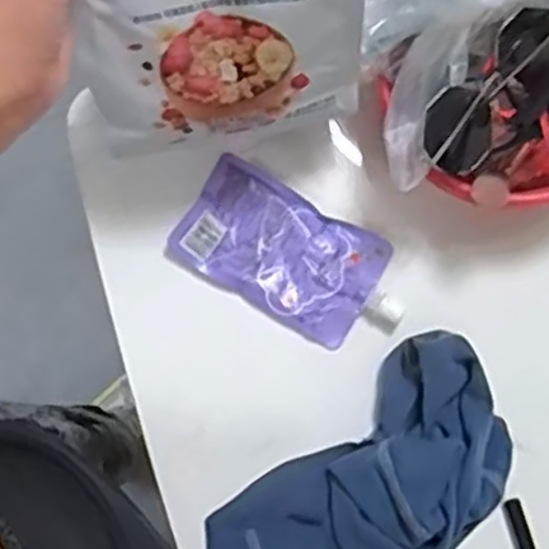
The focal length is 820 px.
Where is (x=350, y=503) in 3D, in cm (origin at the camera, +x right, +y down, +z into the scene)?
(5.0, 15.0, 54.9)

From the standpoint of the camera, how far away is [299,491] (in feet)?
1.88

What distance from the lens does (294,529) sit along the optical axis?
56.4cm

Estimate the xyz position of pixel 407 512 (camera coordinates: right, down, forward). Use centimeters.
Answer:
(8.5, 15.2, 53.7)

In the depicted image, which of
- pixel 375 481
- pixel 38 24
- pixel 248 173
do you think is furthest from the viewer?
pixel 248 173

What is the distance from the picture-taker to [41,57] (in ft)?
1.29

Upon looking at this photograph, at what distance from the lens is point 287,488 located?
57.2cm

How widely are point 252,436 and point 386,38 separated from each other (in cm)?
29.0

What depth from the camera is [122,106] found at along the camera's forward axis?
0.49m

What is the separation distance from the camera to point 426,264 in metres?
0.60

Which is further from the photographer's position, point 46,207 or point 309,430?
point 46,207

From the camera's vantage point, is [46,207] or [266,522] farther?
[46,207]

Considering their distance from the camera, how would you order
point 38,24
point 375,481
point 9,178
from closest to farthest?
point 38,24
point 375,481
point 9,178

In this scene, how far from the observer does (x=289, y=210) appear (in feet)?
1.96

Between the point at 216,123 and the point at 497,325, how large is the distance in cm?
25.2

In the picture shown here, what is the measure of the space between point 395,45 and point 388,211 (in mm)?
191

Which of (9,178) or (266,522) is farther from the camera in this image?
(9,178)

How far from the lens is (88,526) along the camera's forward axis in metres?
0.43

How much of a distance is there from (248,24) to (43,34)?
0.411 ft

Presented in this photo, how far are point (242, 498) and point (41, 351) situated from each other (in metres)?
0.92

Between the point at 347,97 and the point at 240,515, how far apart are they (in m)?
0.29

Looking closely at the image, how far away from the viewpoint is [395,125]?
536 millimetres

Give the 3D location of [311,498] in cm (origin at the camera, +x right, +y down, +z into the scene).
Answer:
(2.6, 15.2, 56.9)
